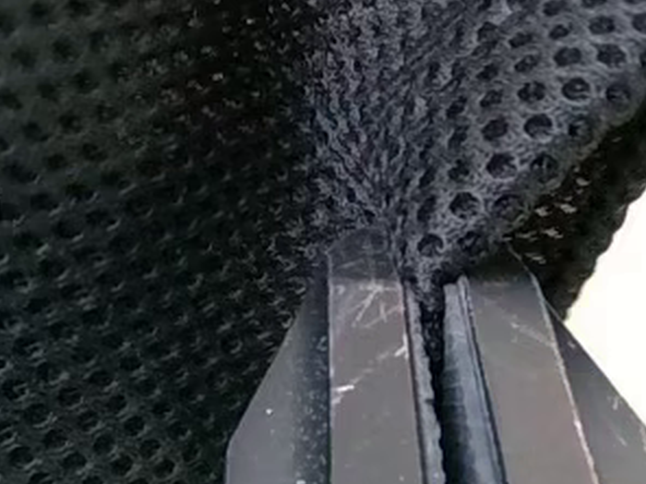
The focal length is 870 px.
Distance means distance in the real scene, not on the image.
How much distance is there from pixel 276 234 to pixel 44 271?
3.0cm

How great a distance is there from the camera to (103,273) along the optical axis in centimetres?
9.6

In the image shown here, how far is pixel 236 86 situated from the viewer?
10.2 cm

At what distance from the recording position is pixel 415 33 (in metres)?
0.096

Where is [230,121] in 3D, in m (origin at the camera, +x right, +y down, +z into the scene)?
(-0.011, -0.015, 0.103)

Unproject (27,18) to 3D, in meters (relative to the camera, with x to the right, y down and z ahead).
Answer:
(-0.028, -0.021, 0.080)

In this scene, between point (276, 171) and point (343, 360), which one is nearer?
point (343, 360)

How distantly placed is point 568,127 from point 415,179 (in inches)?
0.58

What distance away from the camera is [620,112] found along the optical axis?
0.071m

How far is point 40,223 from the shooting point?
88 millimetres

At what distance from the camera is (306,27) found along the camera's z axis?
4.08 inches

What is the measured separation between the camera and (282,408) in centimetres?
6.4

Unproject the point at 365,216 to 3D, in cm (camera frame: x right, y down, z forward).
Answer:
(0.5, -0.3, 10.2)

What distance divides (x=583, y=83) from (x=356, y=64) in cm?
3.6

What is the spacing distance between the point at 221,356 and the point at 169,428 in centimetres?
1.1

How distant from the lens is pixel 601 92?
7.0 centimetres

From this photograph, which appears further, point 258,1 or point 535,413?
point 258,1

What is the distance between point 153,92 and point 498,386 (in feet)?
0.168

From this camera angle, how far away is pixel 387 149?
0.090m
